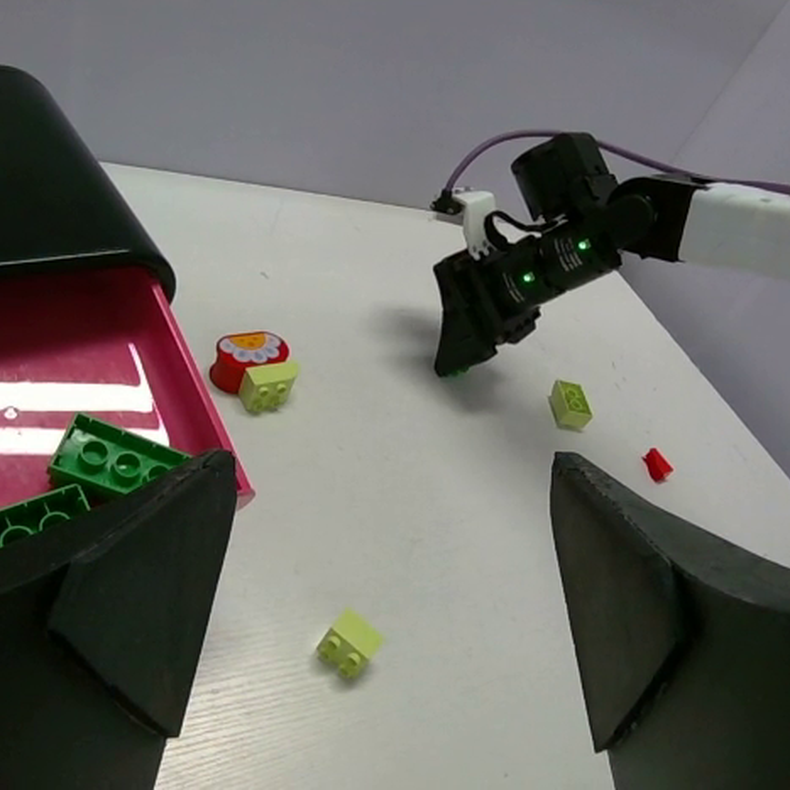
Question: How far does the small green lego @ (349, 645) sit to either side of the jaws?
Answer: Left by 3.5 cm

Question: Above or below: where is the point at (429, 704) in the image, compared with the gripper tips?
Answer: Below

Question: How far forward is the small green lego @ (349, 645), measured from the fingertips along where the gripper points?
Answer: 5.7 cm

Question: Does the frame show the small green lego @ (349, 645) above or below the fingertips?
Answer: Below

